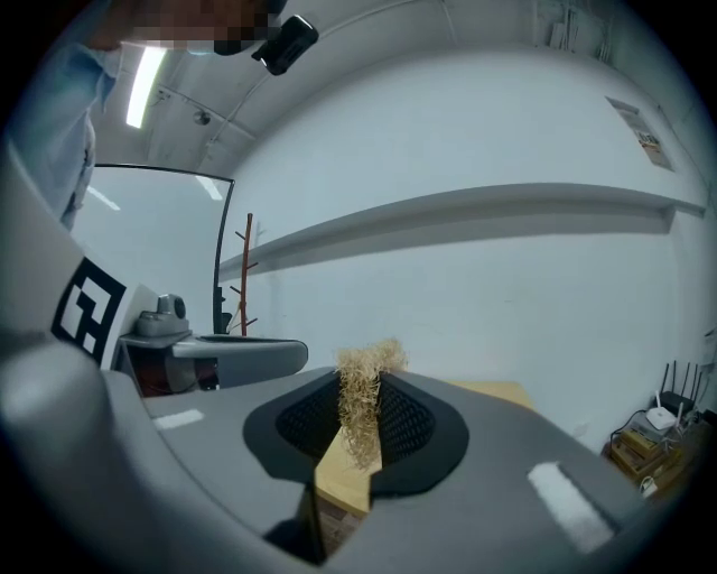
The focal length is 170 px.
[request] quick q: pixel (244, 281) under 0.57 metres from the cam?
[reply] nope
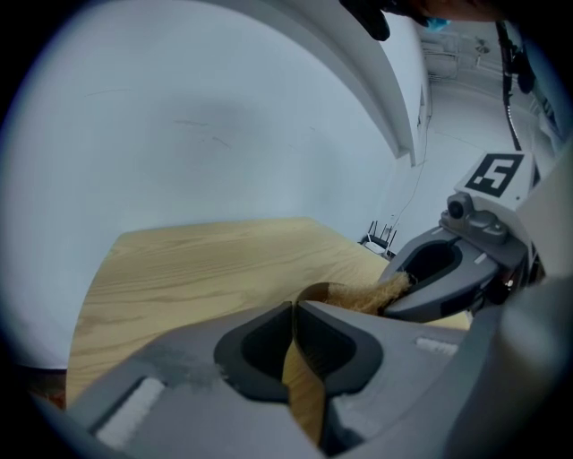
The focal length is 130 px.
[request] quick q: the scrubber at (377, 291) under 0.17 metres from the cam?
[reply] yep
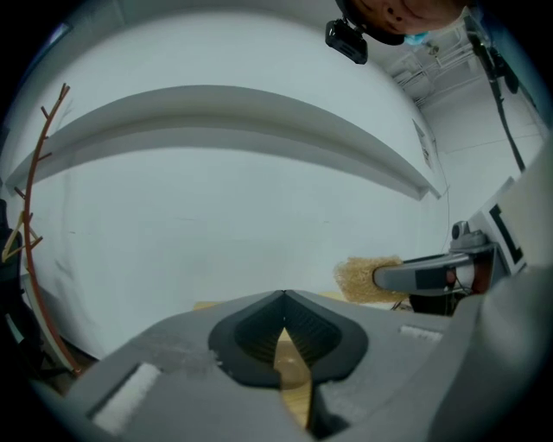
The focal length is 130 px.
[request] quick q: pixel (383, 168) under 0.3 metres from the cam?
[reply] nope
